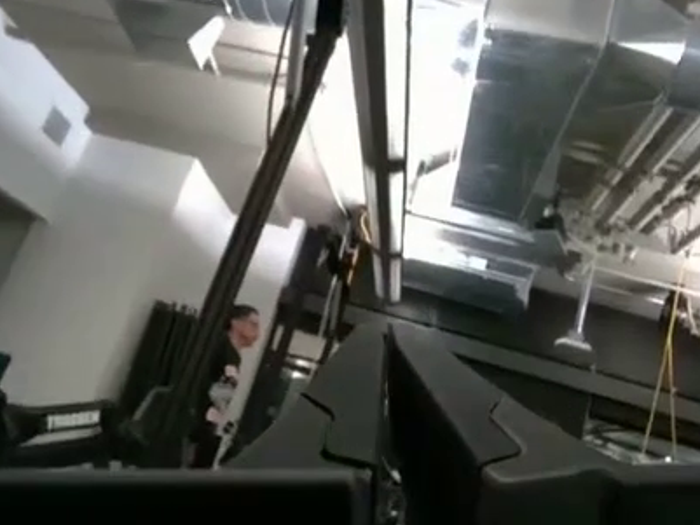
What's the depth of the spot at pixel column 585, row 342 in this frame, in m?
=> 4.31
Which one's further back, the spot at pixel column 592, row 410 or the spot at pixel column 332, row 117?
=> spot at pixel column 592, row 410
Can you tell how far the spot at pixel column 67, row 140 is from the camera, in m?
=> 4.13
Give me the depth of the spot at pixel column 519, row 255. Give it in m.
=> 3.79
Quick one: depth of the spot at pixel column 693, row 306, in m?
=> 3.99
Report the point-to-point distance between the spot at pixel column 585, row 342 and the spot at pixel column 693, row 306. Give it in m.
=> 0.77
For this image, determine the depth of the spot at pixel column 658, row 415. Give it in m.
=> 4.14
